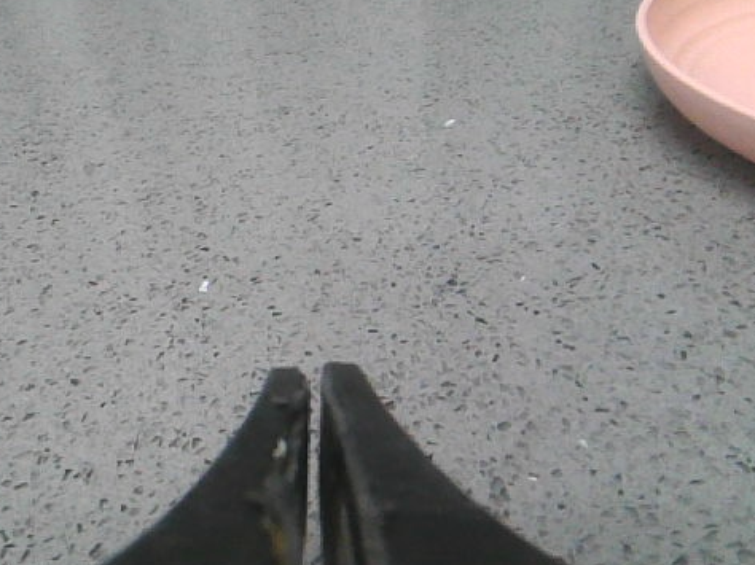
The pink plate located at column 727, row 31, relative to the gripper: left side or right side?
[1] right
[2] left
1
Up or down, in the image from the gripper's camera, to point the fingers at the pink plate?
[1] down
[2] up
2
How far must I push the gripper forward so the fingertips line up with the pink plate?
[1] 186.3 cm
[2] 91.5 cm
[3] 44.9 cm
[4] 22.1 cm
4
